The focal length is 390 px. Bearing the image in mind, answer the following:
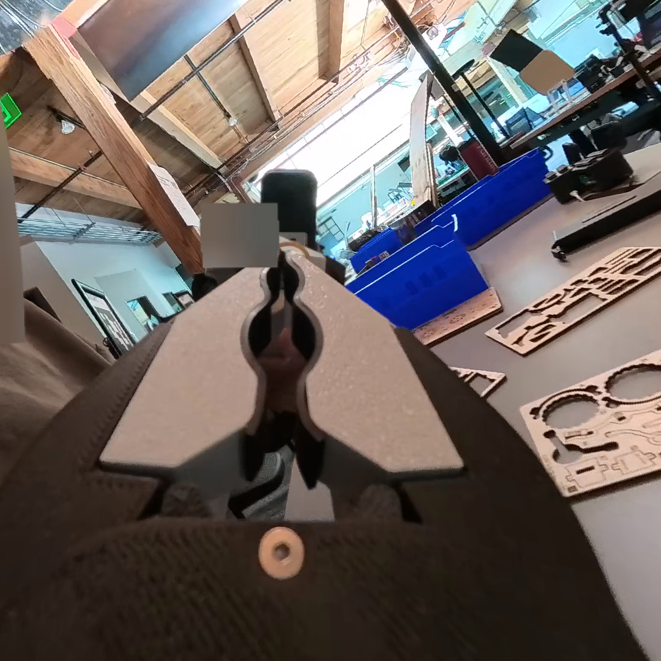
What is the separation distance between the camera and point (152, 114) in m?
3.59

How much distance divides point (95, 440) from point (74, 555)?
0.02 metres

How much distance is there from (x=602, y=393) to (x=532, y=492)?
0.25 meters

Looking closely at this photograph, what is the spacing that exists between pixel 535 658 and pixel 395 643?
0.048 feet

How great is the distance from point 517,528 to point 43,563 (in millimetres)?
66

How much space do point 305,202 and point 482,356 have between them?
10.02 inches

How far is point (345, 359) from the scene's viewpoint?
8.7cm

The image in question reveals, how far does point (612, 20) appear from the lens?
1729mm

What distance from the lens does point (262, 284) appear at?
10.9 centimetres

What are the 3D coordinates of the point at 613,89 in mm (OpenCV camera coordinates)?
(1441, -1265, 2068)

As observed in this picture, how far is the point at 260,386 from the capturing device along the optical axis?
7.9cm

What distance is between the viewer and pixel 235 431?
0.231ft

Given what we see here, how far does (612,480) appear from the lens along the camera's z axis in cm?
22.4

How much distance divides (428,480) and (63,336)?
0.35 m

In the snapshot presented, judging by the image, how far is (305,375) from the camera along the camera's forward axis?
84 millimetres

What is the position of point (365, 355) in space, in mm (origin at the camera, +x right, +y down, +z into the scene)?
(7, 5, 89)

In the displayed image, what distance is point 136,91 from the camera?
2106mm

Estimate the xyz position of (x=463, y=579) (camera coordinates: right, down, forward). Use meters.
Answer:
(0.016, 0.030, 0.054)
